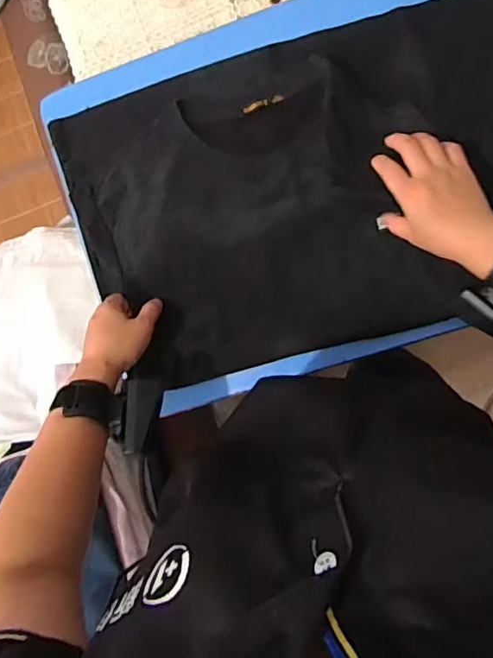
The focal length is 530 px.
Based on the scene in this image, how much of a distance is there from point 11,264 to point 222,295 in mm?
393

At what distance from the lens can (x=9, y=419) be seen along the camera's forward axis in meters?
0.789

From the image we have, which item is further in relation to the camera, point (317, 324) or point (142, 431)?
point (317, 324)

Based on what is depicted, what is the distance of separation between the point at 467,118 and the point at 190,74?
11.90 inches

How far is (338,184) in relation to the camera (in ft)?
1.811

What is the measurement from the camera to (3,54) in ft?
3.201

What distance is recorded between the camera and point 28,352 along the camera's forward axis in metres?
0.801

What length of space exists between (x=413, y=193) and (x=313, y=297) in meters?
0.165

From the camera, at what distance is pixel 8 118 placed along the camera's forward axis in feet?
3.254

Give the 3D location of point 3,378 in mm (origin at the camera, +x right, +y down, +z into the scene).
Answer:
(-360, 71, 805)

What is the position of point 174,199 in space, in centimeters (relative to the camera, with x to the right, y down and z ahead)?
(-8.0, -14.7, 58.4)

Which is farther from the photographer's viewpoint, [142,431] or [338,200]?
[338,200]

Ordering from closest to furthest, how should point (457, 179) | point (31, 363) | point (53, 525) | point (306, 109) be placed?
point (53, 525)
point (457, 179)
point (306, 109)
point (31, 363)

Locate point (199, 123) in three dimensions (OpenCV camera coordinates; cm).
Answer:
(-5.2, -22.8, 56.6)

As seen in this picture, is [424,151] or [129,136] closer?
[424,151]

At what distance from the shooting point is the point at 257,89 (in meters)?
0.552

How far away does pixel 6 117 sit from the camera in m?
0.991

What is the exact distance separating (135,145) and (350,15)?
0.896 ft

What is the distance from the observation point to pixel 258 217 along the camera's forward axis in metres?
0.575

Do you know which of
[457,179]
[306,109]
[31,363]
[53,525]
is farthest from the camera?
[31,363]

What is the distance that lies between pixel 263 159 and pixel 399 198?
16.6cm

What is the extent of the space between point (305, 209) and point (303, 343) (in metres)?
0.149

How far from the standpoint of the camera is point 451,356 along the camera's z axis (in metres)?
1.323
